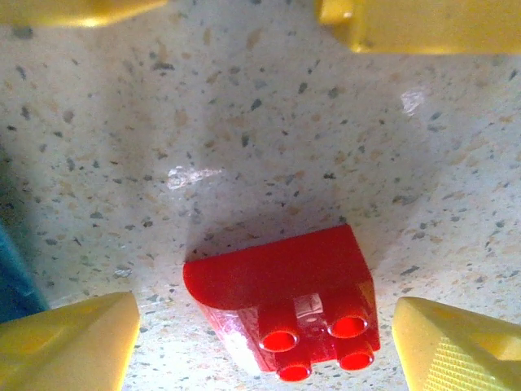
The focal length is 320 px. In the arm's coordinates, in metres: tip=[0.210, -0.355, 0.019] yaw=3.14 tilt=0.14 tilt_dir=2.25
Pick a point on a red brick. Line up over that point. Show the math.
Red brick: at (285, 309)
Where the gripper would land: (264, 311)
Error right in the image ~ 0.004 m
Error up in the image ~ 0.015 m
Image right, in the arm's axes = (cos(yaw), sin(yaw)) = (cos(3.14), sin(3.14)) = (-1.000, 0.002)
Image up, in the arm's axes = (-sin(yaw), cos(yaw)) = (-0.002, -1.000)
Move = error right * image right + error up * image up = 0.004 * (-1.000, 0.002) + 0.015 * (-0.002, -1.000) = (-0.004, -0.015) m
Target = tip + move = (0.210, -0.355) + (-0.004, -0.015) = (0.206, -0.370) m
Length of the move = sqrt((-0.004)**2 + (-0.015)**2) = 0.016 m
Lined up already (within 0.02 m)? 0.016 < 0.02, so yes
